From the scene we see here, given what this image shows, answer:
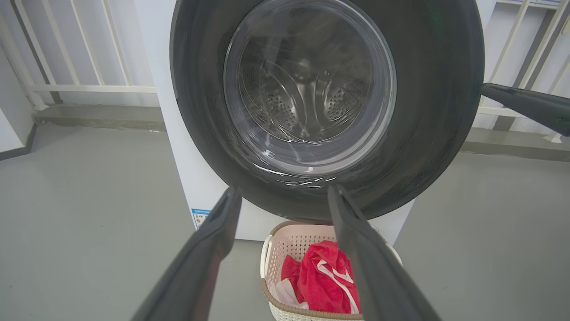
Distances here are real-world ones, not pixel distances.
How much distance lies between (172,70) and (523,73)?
1.937 metres

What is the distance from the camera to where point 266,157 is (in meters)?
0.510

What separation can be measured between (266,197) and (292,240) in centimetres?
18.2

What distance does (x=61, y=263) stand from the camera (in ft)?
2.036

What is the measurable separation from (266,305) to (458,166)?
48.00 inches

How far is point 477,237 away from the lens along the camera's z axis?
2.446ft

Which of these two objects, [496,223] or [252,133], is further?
[496,223]

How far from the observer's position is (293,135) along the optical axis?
1.712ft

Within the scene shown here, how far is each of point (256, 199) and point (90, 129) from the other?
5.527 ft

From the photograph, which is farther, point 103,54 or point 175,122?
point 103,54

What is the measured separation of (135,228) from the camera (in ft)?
2.460

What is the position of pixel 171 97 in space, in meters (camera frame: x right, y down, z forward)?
(-0.243, -0.162, 0.454)

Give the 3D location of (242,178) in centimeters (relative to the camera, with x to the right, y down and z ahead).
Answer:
(-9.9, 1.0, 50.3)

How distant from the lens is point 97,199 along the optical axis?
872mm

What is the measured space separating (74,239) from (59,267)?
0.369ft

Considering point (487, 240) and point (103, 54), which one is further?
point (103, 54)

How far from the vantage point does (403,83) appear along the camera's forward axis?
1.241ft

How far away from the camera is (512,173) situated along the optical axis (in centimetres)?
110.8

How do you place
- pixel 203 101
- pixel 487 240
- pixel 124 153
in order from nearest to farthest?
1. pixel 203 101
2. pixel 487 240
3. pixel 124 153

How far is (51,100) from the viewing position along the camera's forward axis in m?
1.591

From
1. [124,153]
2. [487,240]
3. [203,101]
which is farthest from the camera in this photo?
[124,153]

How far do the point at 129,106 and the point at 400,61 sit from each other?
6.127 feet

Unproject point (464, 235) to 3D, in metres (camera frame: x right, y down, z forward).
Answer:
(0.638, 0.219, 0.754)
